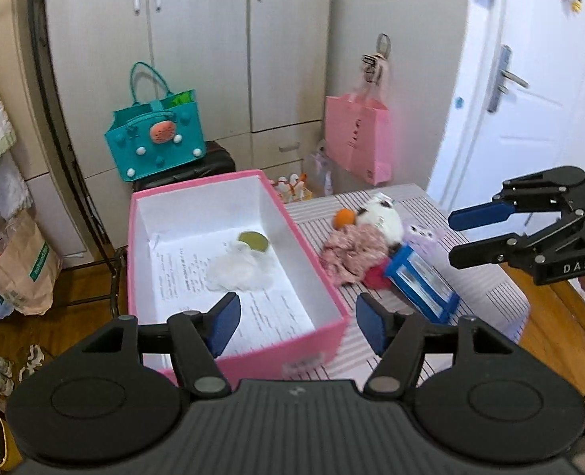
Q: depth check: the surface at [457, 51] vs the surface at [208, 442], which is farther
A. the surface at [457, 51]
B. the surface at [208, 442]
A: A
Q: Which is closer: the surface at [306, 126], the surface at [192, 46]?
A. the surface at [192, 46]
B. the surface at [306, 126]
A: A
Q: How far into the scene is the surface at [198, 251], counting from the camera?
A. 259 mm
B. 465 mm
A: B
